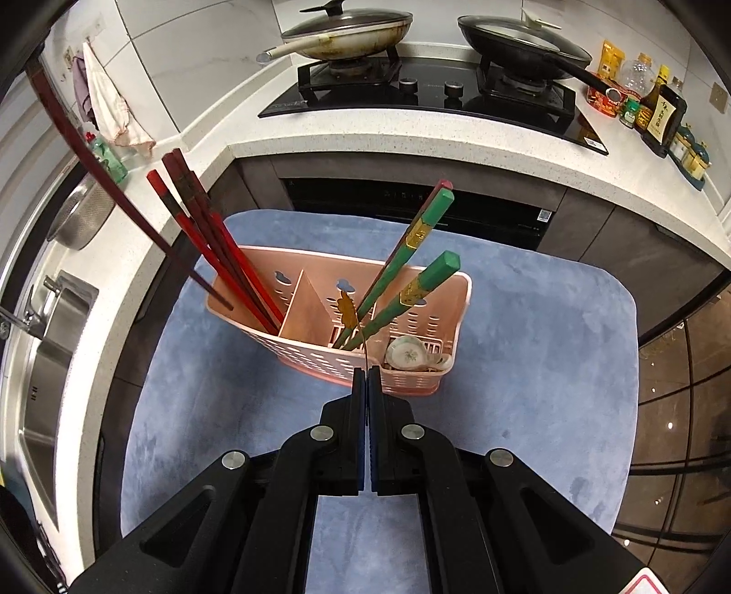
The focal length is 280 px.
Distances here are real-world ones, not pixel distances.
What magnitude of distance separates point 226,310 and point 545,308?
0.35m

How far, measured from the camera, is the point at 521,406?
0.26m

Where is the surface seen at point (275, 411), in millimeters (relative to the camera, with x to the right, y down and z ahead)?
(-105, 120, 297)

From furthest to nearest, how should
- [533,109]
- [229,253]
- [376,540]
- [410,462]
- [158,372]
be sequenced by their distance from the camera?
[533,109] → [158,372] → [376,540] → [229,253] → [410,462]

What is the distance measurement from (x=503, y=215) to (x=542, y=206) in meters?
0.09

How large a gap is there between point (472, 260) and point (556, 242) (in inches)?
13.54

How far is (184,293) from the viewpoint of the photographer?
386 mm

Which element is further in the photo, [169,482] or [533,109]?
[533,109]

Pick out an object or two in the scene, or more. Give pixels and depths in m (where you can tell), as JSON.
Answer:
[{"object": "small ceramic spoon", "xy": [407, 354]}, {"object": "white L-shaped counter", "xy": [320, 133], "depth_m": 0.431}, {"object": "pink slotted utensil basket", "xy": [411, 384]}, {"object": "chopstick", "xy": [114, 192]}, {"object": "blue mat", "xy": [548, 366], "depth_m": 0.274}, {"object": "black hob", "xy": [434, 92], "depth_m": 0.462}]

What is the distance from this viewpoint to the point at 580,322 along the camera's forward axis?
287 mm

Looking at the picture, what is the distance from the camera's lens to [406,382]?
22.7 centimetres

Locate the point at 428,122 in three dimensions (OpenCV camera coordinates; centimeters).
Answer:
(10.7, -32.2, 41.0)

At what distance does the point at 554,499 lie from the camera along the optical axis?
0.04 metres

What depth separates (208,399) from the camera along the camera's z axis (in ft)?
1.02

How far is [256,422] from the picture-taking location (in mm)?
294

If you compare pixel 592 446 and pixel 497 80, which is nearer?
pixel 592 446

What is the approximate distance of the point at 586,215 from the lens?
41.5 centimetres

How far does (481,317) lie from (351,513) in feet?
0.86
